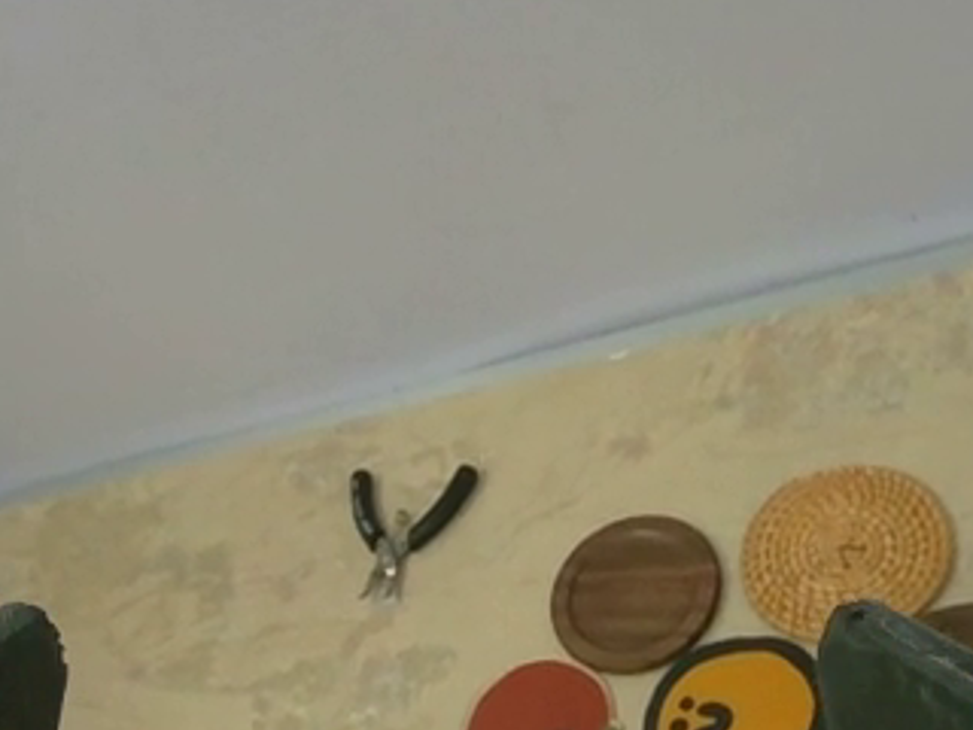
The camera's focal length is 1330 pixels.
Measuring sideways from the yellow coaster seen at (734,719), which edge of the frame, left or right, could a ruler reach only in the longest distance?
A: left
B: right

A

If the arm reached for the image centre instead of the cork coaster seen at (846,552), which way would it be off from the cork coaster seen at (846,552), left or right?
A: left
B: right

A

